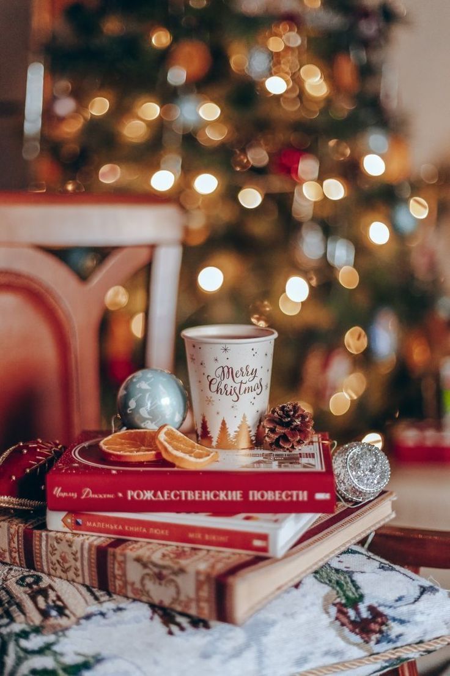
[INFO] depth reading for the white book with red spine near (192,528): 73.3 cm
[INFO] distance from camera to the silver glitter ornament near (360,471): 82.2 cm
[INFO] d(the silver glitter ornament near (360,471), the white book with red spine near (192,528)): 16.0 cm
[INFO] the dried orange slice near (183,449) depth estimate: 78.3 cm
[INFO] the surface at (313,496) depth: 73.9 cm
